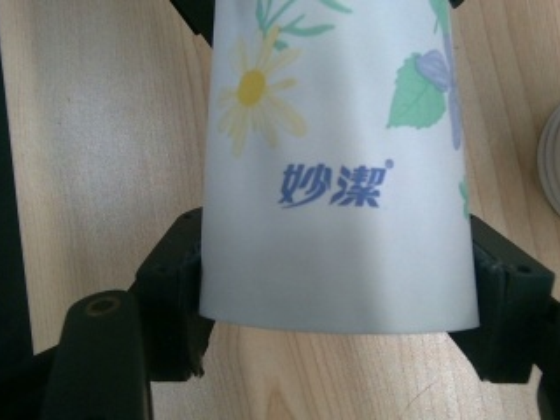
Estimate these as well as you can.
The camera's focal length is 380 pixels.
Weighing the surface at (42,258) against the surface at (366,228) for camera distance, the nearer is the surface at (366,228).
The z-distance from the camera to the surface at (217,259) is 7.1 cm.
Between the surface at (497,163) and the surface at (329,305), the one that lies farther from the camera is the surface at (497,163).
